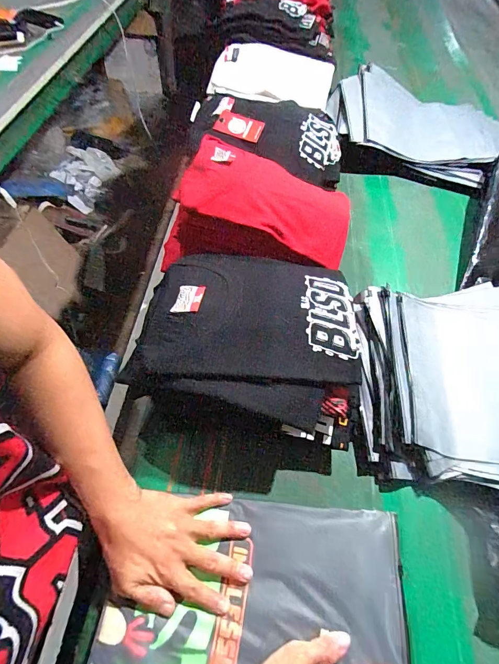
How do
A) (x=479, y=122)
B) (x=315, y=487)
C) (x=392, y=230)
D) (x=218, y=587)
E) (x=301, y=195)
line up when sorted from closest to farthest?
(x=218, y=587)
(x=315, y=487)
(x=301, y=195)
(x=392, y=230)
(x=479, y=122)

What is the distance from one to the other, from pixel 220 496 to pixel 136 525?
4.15 inches

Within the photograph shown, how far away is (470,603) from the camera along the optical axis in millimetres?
463

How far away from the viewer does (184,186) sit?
55.1cm

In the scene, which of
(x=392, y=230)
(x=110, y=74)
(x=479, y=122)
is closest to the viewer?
(x=392, y=230)

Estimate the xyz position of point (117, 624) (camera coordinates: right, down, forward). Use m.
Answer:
(-0.140, 0.312, 0.432)

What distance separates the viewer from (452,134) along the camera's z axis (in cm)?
112.3

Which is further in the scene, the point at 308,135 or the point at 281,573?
the point at 308,135

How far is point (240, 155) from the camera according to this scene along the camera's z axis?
1.979 ft

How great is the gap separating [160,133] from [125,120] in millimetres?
265

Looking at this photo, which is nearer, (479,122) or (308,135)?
(308,135)

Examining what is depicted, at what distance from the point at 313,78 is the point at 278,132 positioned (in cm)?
36.0

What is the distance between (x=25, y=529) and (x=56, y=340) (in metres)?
0.184

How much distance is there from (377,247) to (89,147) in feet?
6.427

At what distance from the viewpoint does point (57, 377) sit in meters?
0.408

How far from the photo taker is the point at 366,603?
1.460ft

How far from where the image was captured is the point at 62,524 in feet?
1.379

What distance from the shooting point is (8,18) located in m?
1.123

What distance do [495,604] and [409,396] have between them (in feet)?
0.826

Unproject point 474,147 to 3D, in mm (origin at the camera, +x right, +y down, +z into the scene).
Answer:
(759, -627, 1139)

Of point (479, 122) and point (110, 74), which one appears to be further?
point (110, 74)

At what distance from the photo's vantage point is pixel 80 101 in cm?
227.1

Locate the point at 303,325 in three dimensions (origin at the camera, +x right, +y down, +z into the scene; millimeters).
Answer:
(75, -12, 493)
